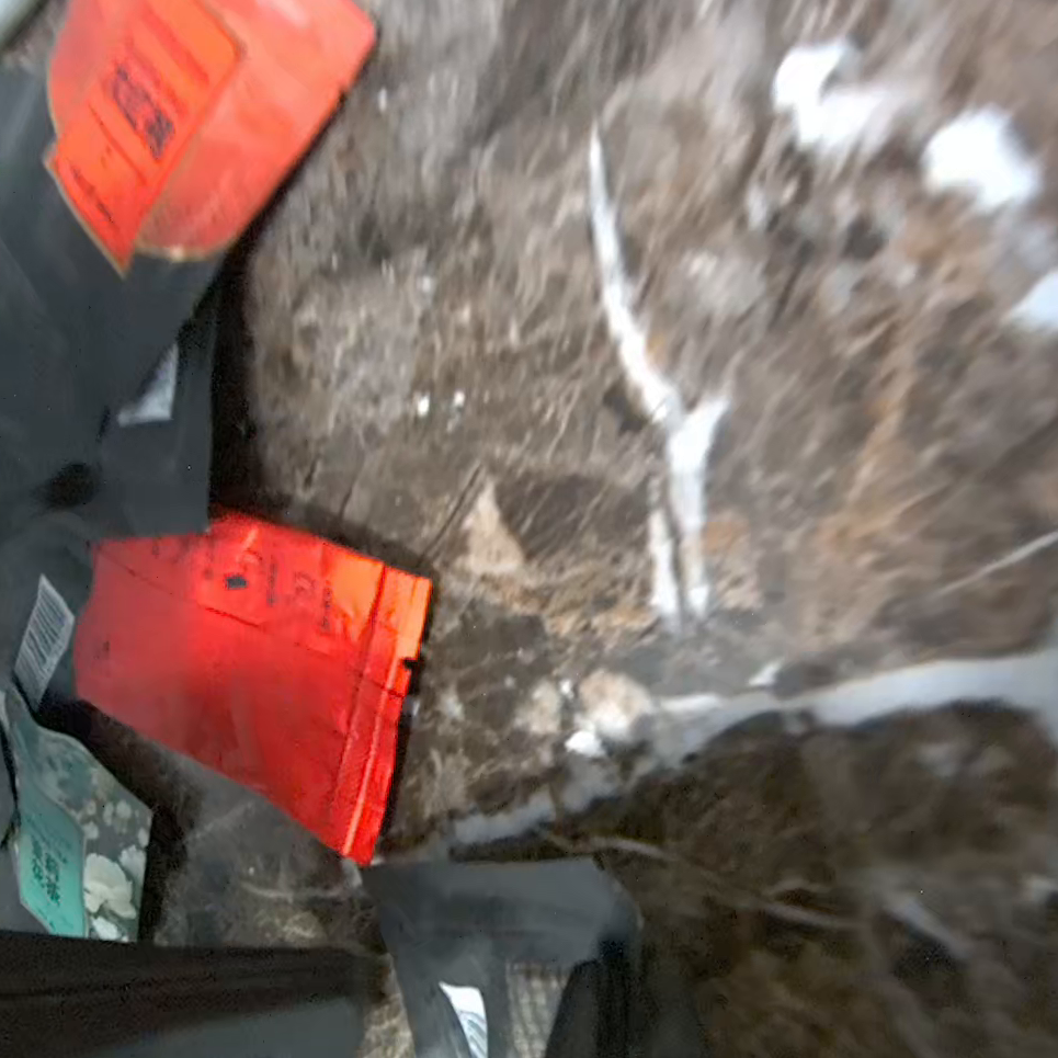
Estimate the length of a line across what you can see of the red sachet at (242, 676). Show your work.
Real span ≈ 5.0 cm
Edge pixels: (214, 769), (287, 529)
Span in pixels = √((287 − 214)² + (769 − 529)²) = 251 px
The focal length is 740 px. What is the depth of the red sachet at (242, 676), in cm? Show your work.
Distance = focal length × real span / span in pixels = 740 × 5.0 / 251 = 14.7 cm
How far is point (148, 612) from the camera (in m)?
0.16
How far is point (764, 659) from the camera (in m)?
0.11
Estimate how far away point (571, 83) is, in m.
0.12
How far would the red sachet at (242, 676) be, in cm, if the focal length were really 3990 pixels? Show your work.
Distance = focal length × real span / span in pixels = 3990 × 5.0 / 251 = 79.5 cm
